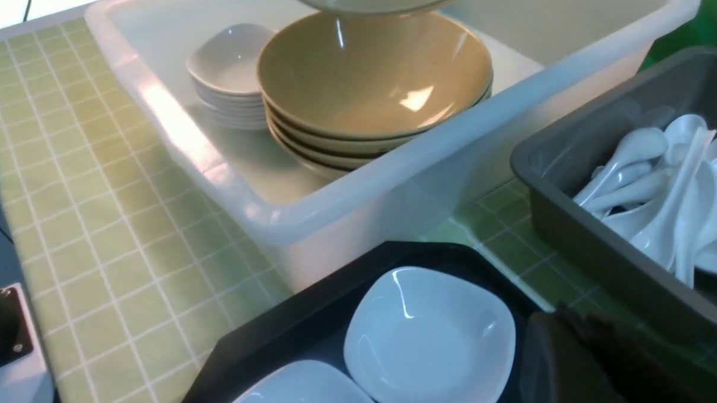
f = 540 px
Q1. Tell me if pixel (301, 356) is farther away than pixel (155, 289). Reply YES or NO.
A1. NO

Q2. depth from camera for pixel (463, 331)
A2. Approximately 44.5 cm

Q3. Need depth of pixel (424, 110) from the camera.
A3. Approximately 53.8 cm

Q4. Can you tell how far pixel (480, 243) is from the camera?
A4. Approximately 52.0 cm

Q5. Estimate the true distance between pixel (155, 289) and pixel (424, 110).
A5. Approximately 31.3 cm

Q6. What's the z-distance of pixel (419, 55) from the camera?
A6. Approximately 56.8 cm

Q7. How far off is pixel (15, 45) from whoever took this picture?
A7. Approximately 88.4 cm

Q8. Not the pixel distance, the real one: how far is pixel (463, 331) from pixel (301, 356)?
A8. Approximately 13.7 cm

